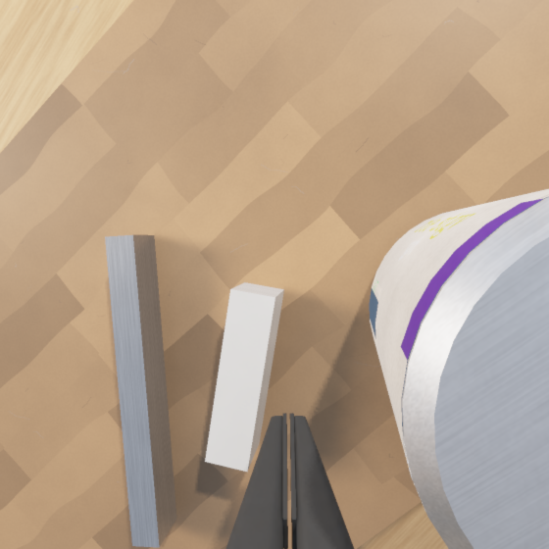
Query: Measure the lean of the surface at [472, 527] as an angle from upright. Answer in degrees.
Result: 90 degrees
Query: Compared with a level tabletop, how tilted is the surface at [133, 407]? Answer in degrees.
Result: 0 degrees
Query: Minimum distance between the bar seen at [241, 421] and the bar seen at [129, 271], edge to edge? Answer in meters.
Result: 0.023 metres
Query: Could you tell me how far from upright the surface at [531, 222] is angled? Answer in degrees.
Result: 45 degrees
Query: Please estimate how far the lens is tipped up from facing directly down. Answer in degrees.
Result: 10 degrees
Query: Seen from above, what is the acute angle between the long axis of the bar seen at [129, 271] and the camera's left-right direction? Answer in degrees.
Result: 87 degrees
